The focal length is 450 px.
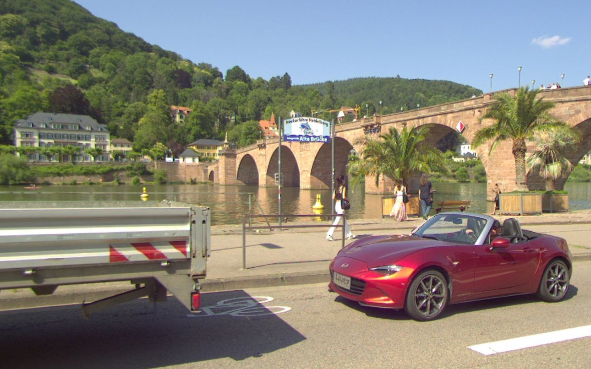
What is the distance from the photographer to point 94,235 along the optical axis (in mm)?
3403

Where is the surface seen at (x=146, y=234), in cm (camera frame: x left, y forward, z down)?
(114, 354, 37)

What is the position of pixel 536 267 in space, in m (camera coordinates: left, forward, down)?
(-3.35, 6.05, 1.10)

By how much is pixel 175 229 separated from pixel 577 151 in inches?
2318

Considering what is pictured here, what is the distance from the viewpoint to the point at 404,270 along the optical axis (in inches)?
204

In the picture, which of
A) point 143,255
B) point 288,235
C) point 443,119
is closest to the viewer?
point 143,255

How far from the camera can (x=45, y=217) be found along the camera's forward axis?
18.1 ft

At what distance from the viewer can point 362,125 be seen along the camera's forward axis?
78604 millimetres

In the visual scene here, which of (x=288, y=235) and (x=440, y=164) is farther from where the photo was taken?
(x=440, y=164)

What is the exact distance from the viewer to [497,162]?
52249 millimetres

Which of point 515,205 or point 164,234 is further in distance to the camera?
point 515,205

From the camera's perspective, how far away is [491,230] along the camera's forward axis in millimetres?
6420

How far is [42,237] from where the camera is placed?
327cm

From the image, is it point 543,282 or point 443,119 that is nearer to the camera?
point 543,282

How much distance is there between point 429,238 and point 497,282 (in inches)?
40.7

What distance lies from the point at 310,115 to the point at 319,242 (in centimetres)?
448

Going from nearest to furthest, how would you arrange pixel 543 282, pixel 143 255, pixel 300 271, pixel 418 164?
pixel 143 255, pixel 543 282, pixel 300 271, pixel 418 164

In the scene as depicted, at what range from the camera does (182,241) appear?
3700 millimetres

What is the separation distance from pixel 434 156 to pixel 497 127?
4081 millimetres

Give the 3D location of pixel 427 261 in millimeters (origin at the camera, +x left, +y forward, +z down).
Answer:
(-1580, 5293, 888)

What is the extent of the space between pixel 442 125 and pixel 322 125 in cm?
6079

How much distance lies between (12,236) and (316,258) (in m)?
5.90

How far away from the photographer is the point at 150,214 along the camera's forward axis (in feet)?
19.6
